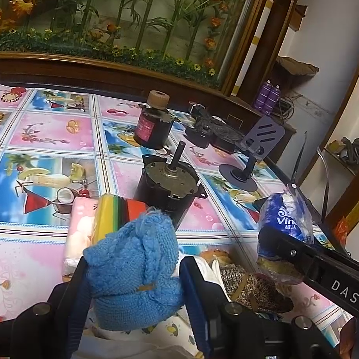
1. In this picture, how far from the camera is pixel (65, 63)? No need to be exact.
Roughly 40in.
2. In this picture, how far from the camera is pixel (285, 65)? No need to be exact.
Roughly 55in.
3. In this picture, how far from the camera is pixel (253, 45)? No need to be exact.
Roughly 58in.
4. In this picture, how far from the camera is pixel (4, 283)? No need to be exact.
Roughly 5in.
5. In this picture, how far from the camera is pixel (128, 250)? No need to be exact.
Roughly 4in.
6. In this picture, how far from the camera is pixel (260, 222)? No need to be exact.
Roughly 9in.
